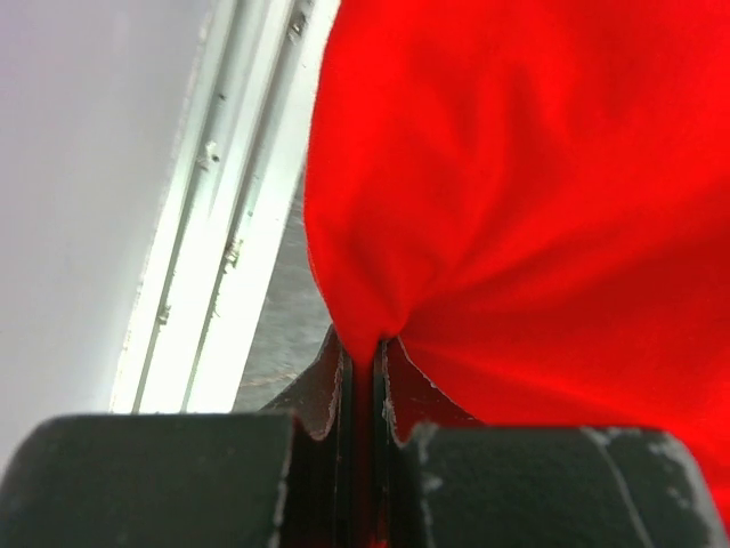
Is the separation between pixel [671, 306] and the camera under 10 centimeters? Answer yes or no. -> No.
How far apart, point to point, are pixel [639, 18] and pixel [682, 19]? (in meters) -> My estimate is 0.012 meters.
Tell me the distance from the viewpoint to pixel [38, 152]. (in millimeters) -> Depth: 145 millimeters.
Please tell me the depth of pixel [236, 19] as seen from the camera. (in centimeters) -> It's roughly 17.9 centimeters from the lens.
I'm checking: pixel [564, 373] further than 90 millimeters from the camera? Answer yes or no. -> Yes.
